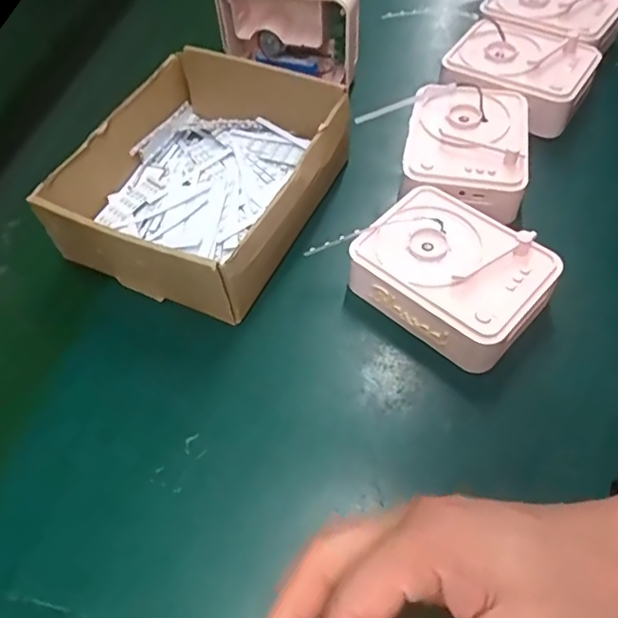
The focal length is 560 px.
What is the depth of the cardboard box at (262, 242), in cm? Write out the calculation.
Edge pixels: (267, 66), (123, 285)
True span ≈ 22.0 cm
Span in pixels = √((267 - 123)² + (285 - 66)²) = 262 px
Distance = focal length · true span / span in pixels = 560 · 22.0 / 262 = 47.0 cm
